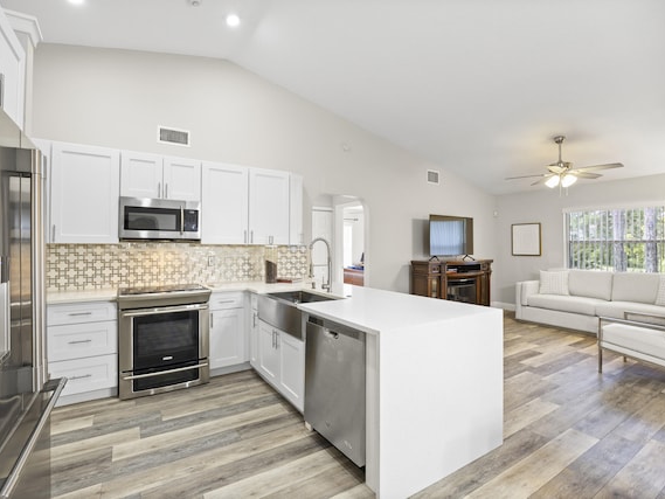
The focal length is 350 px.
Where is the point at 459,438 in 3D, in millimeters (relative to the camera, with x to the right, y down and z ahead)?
(750, 1122, 2096)

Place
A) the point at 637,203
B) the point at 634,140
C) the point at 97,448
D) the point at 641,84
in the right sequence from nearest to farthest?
the point at 97,448
the point at 641,84
the point at 634,140
the point at 637,203

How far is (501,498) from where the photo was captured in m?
1.87

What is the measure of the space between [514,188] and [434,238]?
93.2 inches

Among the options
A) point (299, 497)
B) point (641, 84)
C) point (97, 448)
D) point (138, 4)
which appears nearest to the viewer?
point (299, 497)

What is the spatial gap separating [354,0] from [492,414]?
348 cm

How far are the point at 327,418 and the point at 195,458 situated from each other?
2.85 feet

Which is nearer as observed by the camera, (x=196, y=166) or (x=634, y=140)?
(x=196, y=166)

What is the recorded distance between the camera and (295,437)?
2408 mm

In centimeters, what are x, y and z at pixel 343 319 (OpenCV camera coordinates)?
(6, 40, 200)

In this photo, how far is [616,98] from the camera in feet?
12.9

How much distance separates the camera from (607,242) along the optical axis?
6319 mm

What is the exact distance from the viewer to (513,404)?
9.80ft

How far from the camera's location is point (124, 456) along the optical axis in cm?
215

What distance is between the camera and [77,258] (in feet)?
10.9

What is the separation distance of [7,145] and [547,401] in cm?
382

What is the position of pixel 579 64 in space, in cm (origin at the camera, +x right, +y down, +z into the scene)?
(238, -179, 348)

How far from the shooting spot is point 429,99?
4.48 m

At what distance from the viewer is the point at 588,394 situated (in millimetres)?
3224

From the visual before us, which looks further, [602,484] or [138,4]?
[138,4]

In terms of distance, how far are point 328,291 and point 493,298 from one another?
589 centimetres

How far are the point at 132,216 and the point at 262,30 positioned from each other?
7.74ft

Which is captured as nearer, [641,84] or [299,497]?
[299,497]
